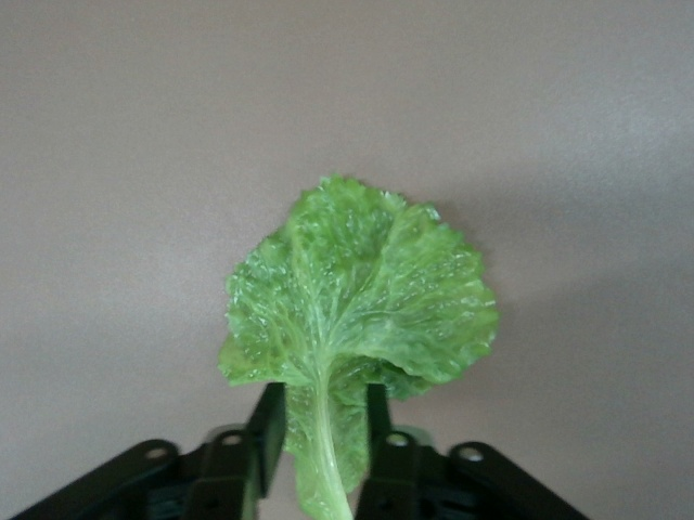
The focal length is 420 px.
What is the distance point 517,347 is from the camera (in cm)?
20.5

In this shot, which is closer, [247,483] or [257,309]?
[247,483]

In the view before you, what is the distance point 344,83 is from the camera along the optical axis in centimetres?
20.4

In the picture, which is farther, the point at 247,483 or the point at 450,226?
the point at 450,226

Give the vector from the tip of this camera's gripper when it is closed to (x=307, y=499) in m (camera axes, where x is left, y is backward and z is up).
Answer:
(0.011, -0.039, -0.052)

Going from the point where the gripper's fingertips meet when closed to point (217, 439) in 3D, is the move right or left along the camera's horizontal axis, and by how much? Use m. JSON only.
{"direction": "left", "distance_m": 0.028}

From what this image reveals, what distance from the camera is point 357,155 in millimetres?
206

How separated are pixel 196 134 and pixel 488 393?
0.643ft

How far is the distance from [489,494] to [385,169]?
0.149 metres

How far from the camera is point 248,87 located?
0.209 metres

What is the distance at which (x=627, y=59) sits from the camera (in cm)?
19.1

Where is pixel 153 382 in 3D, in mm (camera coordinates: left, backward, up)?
(105, -224, -63)

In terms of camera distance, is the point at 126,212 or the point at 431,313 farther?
the point at 126,212

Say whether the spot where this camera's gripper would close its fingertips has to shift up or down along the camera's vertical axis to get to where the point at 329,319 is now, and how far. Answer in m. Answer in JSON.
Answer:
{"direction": "up", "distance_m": 0.037}

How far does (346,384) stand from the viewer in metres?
0.204

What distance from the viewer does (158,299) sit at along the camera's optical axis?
0.220m

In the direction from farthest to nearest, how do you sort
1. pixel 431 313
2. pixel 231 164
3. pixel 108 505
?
pixel 231 164
pixel 431 313
pixel 108 505

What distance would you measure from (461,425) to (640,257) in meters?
0.117

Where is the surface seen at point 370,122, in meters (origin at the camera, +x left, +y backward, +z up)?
(-0.010, -0.204, 0.069)

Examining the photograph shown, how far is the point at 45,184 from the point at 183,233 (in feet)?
0.268

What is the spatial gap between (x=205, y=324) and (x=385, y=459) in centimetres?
14.1

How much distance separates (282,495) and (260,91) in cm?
21.0

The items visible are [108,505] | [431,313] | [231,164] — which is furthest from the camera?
[231,164]

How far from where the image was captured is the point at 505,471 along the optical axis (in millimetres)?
102

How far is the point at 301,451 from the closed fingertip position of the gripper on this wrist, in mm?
55

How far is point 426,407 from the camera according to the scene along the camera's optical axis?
0.694ft

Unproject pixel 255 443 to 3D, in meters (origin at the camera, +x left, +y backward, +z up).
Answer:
(0.028, -0.122, -0.052)
